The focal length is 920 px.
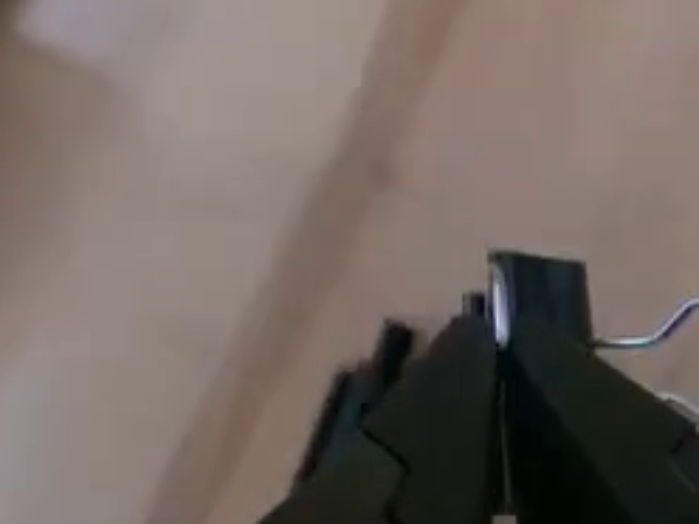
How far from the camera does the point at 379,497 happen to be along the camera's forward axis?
0.065 m

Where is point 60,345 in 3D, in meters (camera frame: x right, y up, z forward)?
(-0.060, -0.017, 0.197)

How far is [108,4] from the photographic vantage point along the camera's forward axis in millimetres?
200

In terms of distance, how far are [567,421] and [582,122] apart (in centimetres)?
9.8

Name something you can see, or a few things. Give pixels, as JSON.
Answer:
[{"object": "small black clip", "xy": [553, 308]}]

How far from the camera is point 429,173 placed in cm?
17.2

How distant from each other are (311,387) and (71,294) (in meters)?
0.057

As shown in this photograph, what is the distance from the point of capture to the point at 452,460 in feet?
0.229

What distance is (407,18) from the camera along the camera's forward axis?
0.176 meters

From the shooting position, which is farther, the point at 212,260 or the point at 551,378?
the point at 212,260

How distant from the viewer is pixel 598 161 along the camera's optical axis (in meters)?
0.161

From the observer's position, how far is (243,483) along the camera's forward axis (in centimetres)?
18.0

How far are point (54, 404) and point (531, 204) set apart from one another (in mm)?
107

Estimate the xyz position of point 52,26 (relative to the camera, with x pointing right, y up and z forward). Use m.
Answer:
(-0.066, 0.053, 0.205)

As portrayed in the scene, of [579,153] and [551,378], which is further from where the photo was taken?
[579,153]

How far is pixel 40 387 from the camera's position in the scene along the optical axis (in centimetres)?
19.8

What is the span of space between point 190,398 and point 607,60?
0.104 meters

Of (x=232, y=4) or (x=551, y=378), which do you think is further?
(x=232, y=4)
